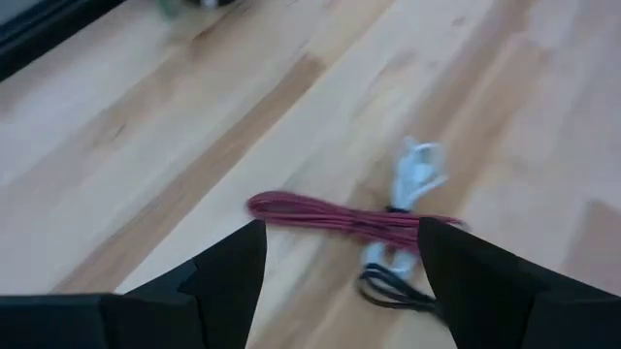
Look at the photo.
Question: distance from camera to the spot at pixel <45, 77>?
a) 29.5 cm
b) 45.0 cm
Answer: a) 29.5 cm

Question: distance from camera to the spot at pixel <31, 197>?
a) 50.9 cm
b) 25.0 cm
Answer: b) 25.0 cm

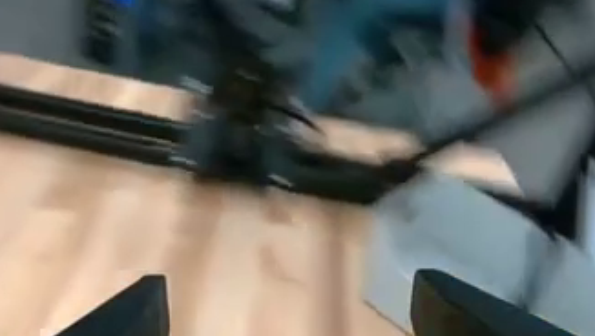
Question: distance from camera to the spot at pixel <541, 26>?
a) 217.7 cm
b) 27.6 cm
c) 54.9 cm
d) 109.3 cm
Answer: a) 217.7 cm

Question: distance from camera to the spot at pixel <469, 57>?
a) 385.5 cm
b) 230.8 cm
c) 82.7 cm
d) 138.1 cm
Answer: b) 230.8 cm

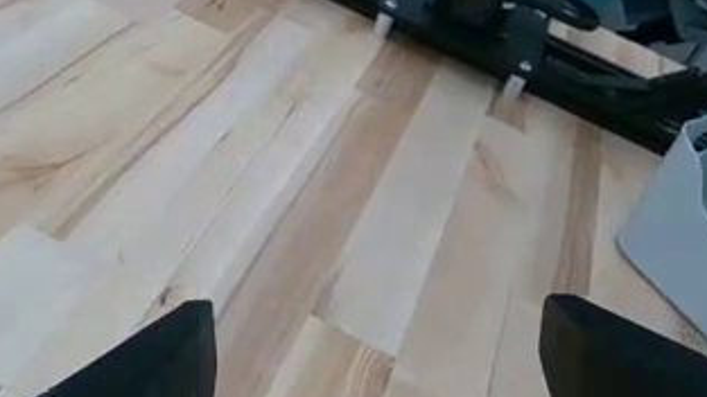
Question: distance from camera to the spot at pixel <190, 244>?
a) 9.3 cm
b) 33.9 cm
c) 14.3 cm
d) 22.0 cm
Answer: b) 33.9 cm

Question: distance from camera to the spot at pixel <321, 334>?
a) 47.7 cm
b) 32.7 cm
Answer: b) 32.7 cm

